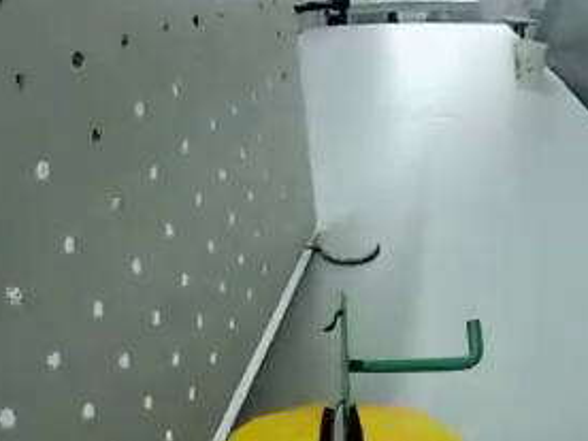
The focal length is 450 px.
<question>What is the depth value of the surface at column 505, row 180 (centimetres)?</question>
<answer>approximately 44.9 centimetres</answer>
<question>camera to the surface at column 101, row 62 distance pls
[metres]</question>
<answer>approximately 0.135 metres</answer>
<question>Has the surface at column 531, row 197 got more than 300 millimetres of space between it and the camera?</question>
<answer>yes</answer>
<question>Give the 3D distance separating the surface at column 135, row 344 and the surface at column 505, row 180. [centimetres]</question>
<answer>approximately 41.7 centimetres</answer>
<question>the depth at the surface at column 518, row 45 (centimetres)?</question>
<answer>approximately 72.5 centimetres</answer>
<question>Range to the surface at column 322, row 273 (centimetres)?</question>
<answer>approximately 35.7 centimetres</answer>
